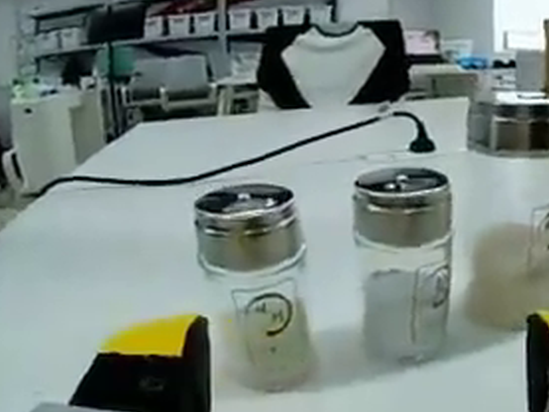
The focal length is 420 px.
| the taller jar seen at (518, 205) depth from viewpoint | 0.170 m |
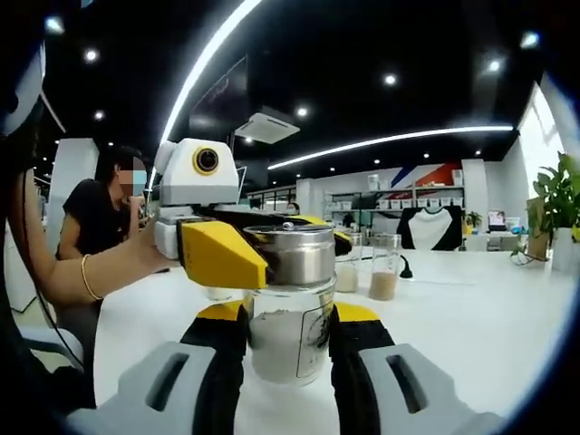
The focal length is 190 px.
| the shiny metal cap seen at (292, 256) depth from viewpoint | 0.073 m |
